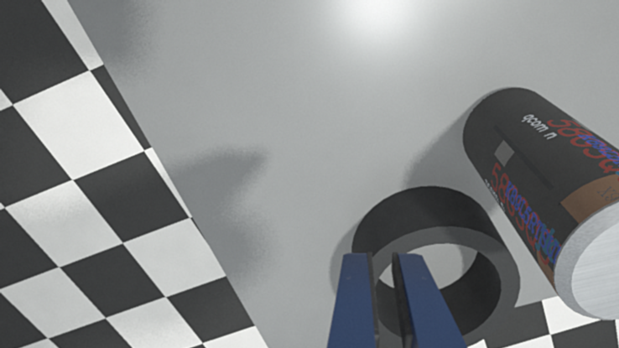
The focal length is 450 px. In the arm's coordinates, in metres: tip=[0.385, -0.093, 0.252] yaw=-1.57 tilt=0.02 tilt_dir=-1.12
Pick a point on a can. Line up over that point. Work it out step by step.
Can: at (586, 208)
Going straight down, the gripper lands at: (354, 84)
Offset right in the picture ~ 0.071 m
Offset up in the picture ~ -0.006 m
Picture right, in the arm's axes = (cos(yaw), sin(yaw)) = (cos(-1.57), sin(-1.57)) = (0.001, -1.000)
Picture up, in the arm's axes = (-sin(yaw), cos(yaw)) = (1.000, 0.001)
Move = offset right * picture right + offset up * picture up = 0.071 * (0.001, -1.000) + (-0.006) * (1.000, 0.001) = (-0.006, -0.071) m
Goal = tip + move = (0.385, -0.093) + (-0.006, -0.071) = (0.379, -0.164) m
Length of the move = sqrt((-0.006)**2 + (-0.071)**2) = 0.071 m
Lined up before moving (within 0.02 m)? 0.071 >= 0.02, so no
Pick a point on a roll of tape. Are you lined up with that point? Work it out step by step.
Roll of tape: at (441, 224)
Going straight down, the gripper lands at: (354, 84)
Offset right in the picture ~ 0.047 m
Offset up in the picture ~ -0.063 m
Picture right, in the arm's axes = (cos(yaw), sin(yaw)) = (cos(-1.57), sin(-1.57)) = (0.001, -1.000)
Picture up, in the arm's axes = (-sin(yaw), cos(yaw)) = (1.000, 0.001)
Move = offset right * picture right + offset up * picture up = 0.047 * (0.001, -1.000) + (-0.063) * (1.000, 0.001) = (-0.063, -0.047) m
Goal = tip + move = (0.385, -0.093) + (-0.063, -0.047) = (0.322, -0.140) m
Length of the move = sqrt((-0.063)**2 + (-0.047)**2) = 0.079 m
Lined up (within 0.02 m)? 0.079 >= 0.02, so no
